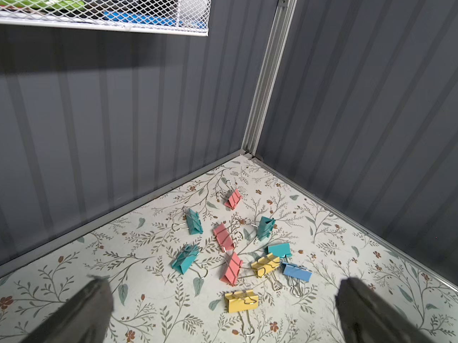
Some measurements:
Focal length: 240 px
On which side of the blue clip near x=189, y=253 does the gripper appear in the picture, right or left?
Right.
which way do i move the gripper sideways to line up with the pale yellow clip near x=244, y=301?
Right.
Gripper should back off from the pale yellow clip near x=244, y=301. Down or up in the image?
Up.
